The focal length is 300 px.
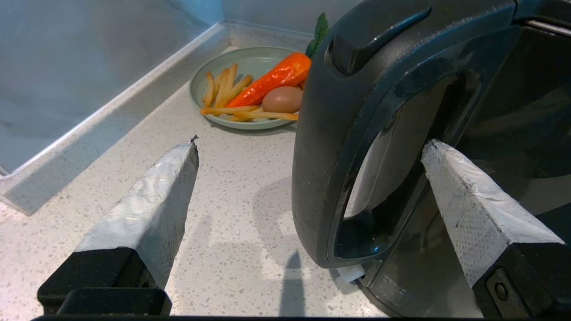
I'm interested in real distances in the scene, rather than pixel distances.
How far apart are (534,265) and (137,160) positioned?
0.395 meters

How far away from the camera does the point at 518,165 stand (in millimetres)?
114

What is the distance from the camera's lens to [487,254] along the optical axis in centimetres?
8.2

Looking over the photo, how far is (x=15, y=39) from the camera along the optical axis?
11.04 inches

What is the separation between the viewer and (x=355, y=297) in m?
0.258

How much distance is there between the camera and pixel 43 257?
289mm

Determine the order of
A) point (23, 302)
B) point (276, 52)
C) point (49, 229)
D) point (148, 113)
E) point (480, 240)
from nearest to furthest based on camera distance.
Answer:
point (480, 240), point (23, 302), point (49, 229), point (148, 113), point (276, 52)

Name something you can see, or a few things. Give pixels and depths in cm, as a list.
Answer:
- green plate [257,58]: 51.2 cm

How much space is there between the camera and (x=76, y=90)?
344 millimetres

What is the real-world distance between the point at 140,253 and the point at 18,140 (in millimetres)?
332

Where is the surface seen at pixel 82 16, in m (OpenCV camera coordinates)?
(-0.228, -0.162, 0.333)

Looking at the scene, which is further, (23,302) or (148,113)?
(148,113)

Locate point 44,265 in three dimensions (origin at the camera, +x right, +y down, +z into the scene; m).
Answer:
(-0.234, 0.102, 0.284)

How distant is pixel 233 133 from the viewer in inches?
15.98

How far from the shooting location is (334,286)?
265mm

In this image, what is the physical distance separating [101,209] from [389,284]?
305mm

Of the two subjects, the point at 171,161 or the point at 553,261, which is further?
the point at 171,161

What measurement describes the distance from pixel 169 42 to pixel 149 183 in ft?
1.403
